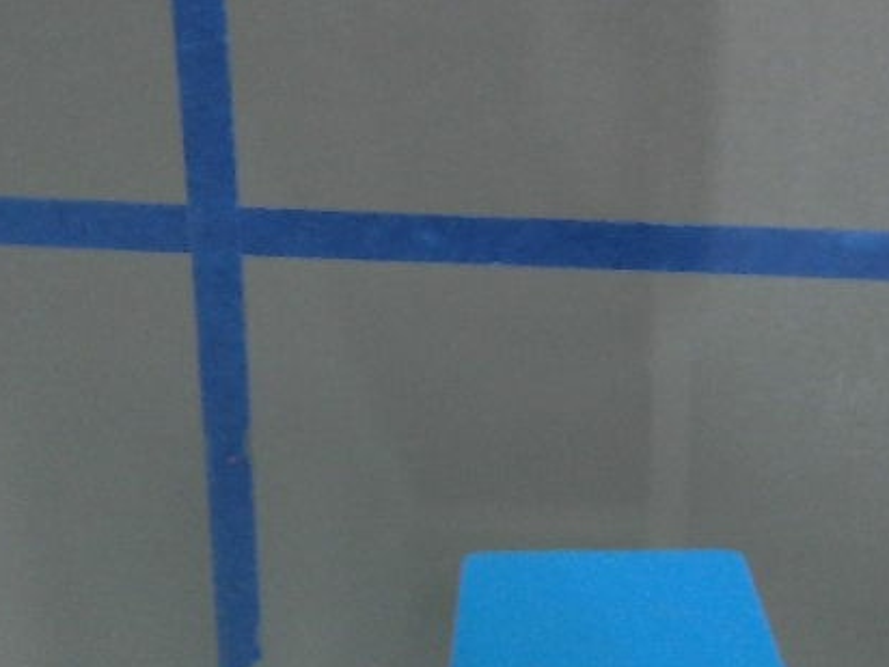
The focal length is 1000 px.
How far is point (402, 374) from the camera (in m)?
0.205
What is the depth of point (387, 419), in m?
0.208
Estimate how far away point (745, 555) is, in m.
0.213
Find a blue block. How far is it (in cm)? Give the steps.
Location: (587, 655)
Opposite edges: (454, 654), (777, 654)
Apparent size = 777 - 454 = 323 px
Physical size ≈ 4.7 cm
Depth = focal length · physical size / apparent size = 1000 · 4.7 / 323 = 14.6 cm
